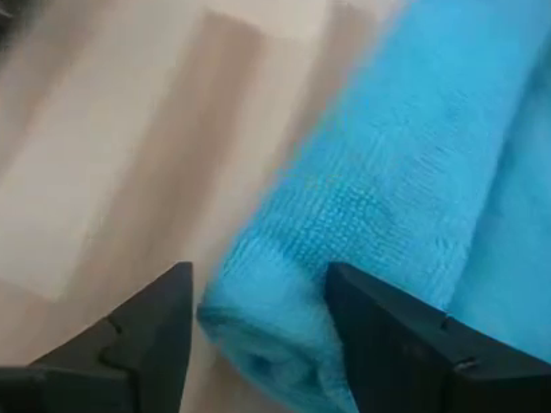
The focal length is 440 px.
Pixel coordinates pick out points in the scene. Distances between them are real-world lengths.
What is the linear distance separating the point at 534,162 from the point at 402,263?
0.087 metres

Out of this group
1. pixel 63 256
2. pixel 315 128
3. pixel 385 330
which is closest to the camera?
pixel 385 330

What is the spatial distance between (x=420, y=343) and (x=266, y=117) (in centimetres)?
10.7

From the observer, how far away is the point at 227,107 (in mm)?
159

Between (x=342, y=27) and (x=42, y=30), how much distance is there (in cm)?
11.8

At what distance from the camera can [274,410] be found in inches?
4.90

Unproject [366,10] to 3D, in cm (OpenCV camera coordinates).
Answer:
(3.7, -8.2, 18.8)

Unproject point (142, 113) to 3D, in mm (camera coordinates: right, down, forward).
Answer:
(-47, -33, 152)

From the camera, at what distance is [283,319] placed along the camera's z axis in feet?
0.331

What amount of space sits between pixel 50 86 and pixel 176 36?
52 mm

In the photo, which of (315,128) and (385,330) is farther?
(315,128)

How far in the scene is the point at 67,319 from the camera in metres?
0.119

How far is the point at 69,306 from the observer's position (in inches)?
4.74

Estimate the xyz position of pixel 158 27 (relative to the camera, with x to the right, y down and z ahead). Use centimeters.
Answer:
(-4.6, -7.1, 16.7)

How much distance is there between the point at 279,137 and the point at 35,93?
0.088 m

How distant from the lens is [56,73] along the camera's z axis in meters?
0.150

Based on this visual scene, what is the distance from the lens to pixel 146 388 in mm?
62

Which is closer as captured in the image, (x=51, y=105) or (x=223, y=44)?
(x=51, y=105)

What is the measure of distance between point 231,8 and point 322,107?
0.189ft

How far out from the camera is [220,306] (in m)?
0.100

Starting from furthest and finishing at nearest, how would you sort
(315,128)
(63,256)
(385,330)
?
(315,128) → (63,256) → (385,330)

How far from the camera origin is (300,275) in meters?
0.107

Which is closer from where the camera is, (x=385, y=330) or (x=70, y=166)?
(x=385, y=330)
